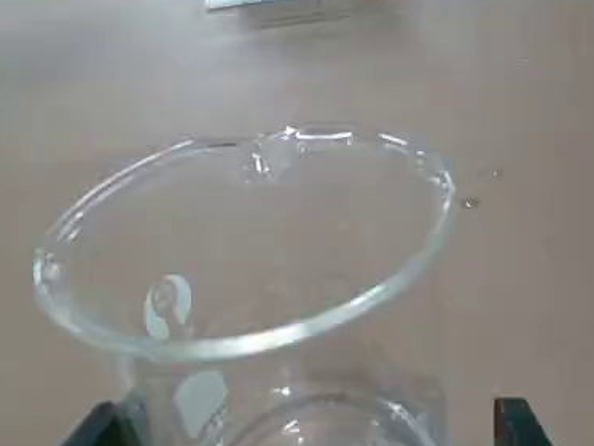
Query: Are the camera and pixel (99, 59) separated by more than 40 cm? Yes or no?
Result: yes
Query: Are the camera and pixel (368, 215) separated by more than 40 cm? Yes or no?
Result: no
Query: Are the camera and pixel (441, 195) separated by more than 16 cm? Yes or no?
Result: yes
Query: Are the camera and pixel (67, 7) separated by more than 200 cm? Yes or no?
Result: no
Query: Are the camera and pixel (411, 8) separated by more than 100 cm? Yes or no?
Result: no
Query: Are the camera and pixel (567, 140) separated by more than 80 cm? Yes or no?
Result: no
